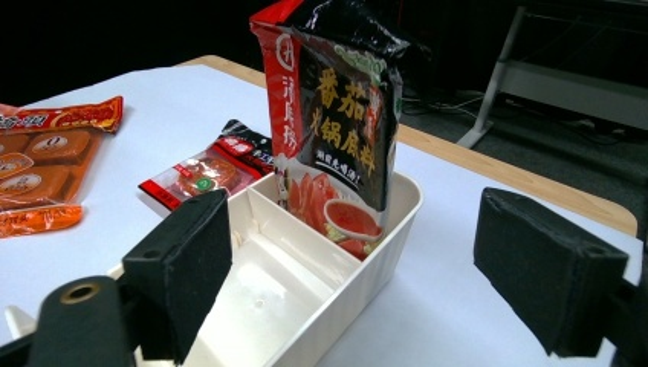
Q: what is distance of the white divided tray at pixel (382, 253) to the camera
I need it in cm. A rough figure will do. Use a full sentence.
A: The white divided tray at pixel (382, 253) appears at a camera distance of 21 cm.
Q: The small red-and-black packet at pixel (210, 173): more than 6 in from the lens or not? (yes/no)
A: yes
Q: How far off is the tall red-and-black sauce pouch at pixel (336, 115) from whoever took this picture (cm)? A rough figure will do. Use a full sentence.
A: The range from the camera to the tall red-and-black sauce pouch at pixel (336, 115) is 21 cm.
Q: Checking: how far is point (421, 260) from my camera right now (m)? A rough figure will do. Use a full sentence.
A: The range from the camera to point (421, 260) is 0.31 m.
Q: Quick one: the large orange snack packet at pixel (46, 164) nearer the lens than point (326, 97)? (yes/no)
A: no
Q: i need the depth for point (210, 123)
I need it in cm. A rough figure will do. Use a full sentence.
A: From the lens, point (210, 123) is about 48 cm away.
